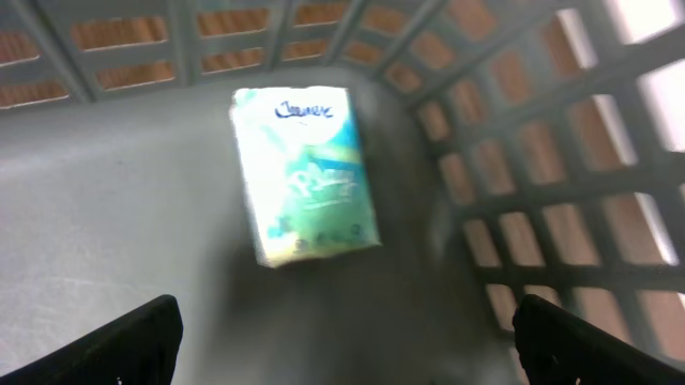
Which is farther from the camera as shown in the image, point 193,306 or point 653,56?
point 193,306

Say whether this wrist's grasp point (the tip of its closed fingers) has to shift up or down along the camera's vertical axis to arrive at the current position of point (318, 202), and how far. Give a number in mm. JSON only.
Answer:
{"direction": "up", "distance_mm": 30}

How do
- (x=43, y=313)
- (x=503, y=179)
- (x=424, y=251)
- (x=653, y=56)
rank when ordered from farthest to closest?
1. (x=424, y=251)
2. (x=503, y=179)
3. (x=43, y=313)
4. (x=653, y=56)

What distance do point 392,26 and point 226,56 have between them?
0.238 feet

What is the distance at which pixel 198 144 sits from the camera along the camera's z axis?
0.15 m

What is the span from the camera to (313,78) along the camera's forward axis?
16.8 centimetres

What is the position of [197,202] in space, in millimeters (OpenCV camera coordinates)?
(-62, 4, 146)

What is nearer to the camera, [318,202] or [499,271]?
[318,202]

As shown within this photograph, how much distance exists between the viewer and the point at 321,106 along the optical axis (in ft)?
0.51

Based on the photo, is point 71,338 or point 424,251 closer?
point 71,338

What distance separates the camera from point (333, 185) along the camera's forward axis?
0.494ft

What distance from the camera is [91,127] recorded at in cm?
13.4

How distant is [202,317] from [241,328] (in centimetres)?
1.6

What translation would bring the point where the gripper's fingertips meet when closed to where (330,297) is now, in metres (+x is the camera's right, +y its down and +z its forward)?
(-0.006, 0.014, 0.065)

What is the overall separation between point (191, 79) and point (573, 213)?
16.2 cm

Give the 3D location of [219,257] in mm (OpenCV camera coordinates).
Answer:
(-53, 27, 146)

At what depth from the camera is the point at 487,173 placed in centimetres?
16.5

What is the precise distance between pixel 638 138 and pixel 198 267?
16.6 centimetres

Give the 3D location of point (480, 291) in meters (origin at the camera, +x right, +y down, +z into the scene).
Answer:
(0.073, 0.053, 0.187)

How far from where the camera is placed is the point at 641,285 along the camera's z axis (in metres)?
0.12

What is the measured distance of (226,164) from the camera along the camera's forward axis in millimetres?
153

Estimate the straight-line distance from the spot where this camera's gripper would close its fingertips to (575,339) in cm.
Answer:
5.4

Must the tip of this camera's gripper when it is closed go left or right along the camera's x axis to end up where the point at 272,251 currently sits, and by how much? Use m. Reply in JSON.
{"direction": "left", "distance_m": 0.028}

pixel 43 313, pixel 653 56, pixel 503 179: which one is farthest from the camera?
pixel 503 179

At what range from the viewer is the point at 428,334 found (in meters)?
0.17

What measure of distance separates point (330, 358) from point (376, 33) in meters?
0.15

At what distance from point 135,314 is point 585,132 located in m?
0.15
